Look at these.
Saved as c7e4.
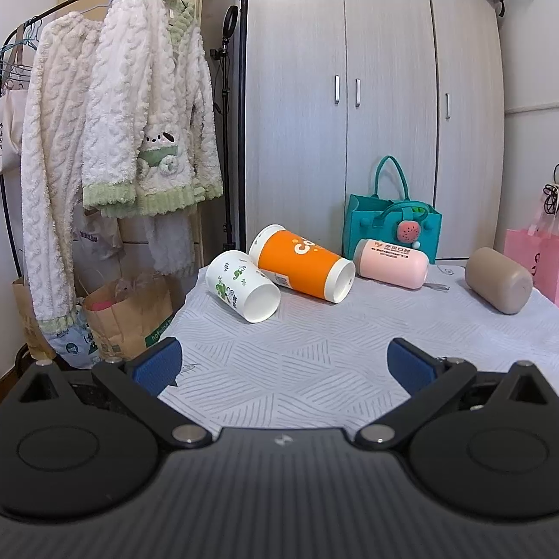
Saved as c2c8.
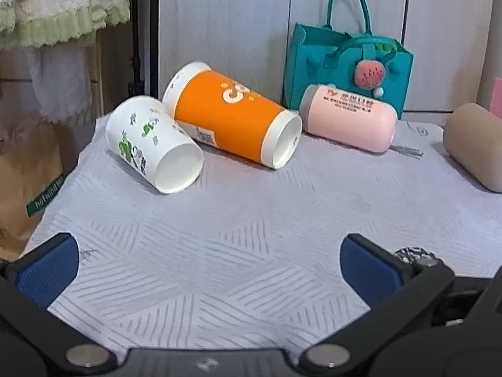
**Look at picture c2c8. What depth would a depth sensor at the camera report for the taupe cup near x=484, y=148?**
0.383 m or so.

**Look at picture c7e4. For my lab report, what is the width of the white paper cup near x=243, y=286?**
Best guess: 0.058 m.

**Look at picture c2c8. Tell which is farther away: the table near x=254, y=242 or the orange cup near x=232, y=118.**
The orange cup, it's more distant.

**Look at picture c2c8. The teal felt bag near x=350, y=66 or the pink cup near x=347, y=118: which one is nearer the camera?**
Looks like the pink cup.

